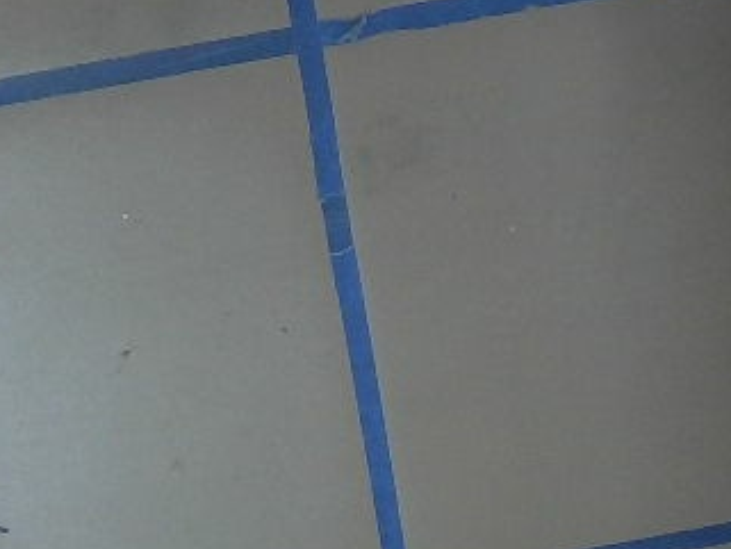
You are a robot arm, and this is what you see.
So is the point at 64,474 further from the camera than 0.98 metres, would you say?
No.
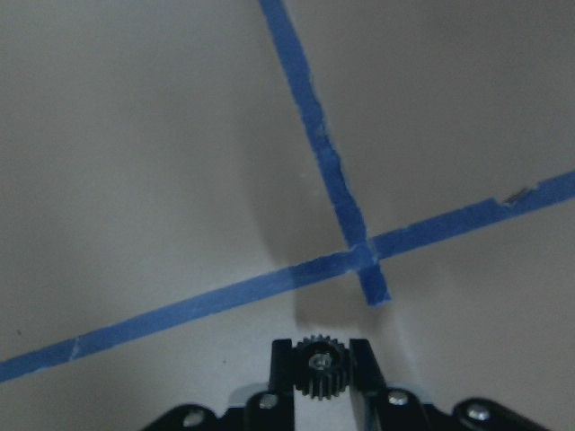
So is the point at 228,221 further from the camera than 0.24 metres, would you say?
No.
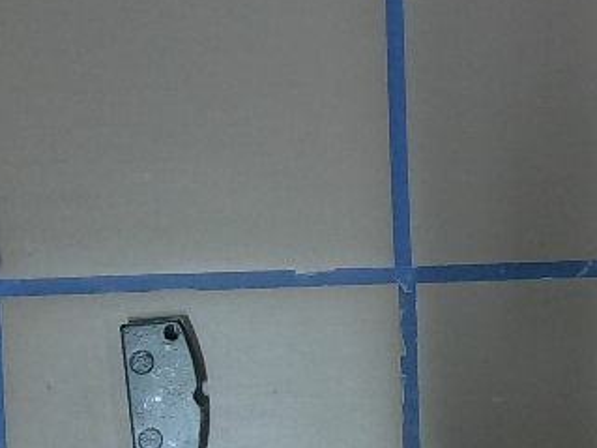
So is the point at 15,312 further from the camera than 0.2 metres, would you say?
Yes.
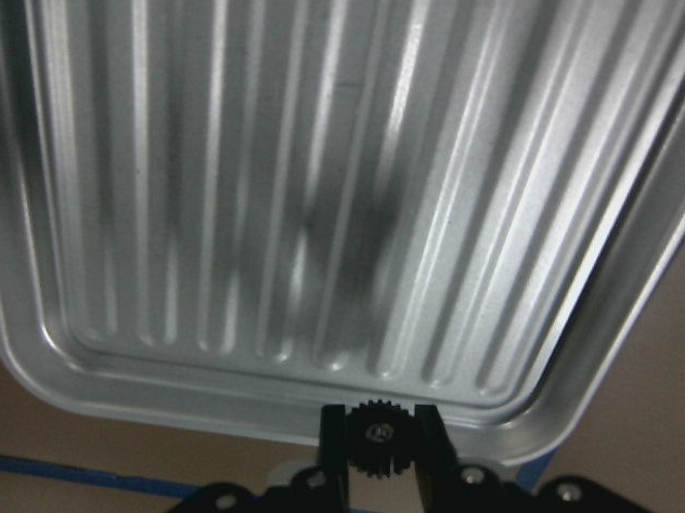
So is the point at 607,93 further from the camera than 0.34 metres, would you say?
No.
